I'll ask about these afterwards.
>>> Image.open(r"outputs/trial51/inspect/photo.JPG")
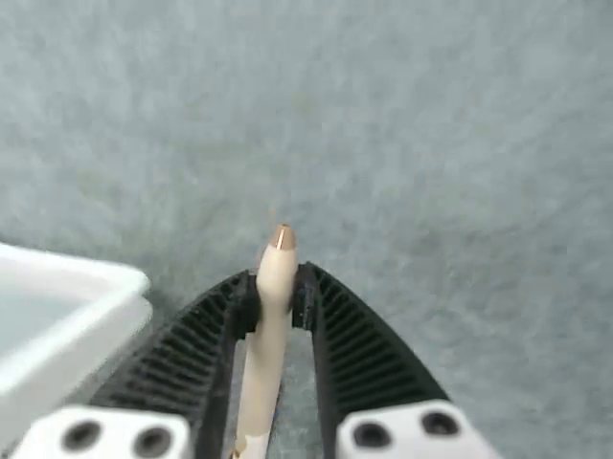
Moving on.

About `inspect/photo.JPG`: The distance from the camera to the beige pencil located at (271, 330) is 13.5 cm.
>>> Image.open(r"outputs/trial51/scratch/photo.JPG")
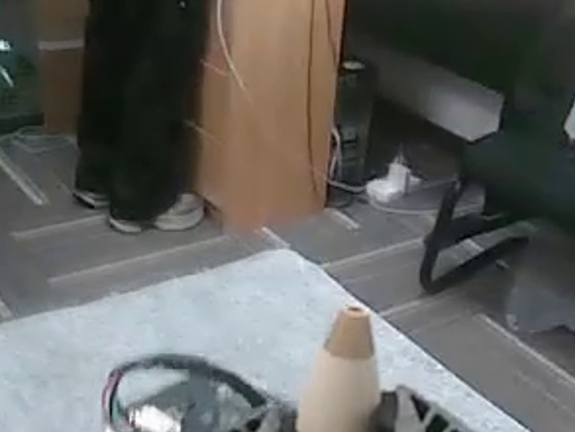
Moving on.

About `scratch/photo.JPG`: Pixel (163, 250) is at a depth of 204.4 cm.
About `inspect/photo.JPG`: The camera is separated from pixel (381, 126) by 21.1 cm.
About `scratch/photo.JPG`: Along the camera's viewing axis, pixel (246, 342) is 66.8 cm out.
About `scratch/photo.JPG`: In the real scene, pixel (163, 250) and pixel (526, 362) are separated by 84.1 cm, point to point.
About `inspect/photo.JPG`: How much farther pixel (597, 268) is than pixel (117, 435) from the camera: 14.3 cm.
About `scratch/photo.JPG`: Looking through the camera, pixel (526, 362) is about 177.4 cm away.
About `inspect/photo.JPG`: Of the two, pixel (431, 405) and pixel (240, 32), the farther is pixel (240, 32).
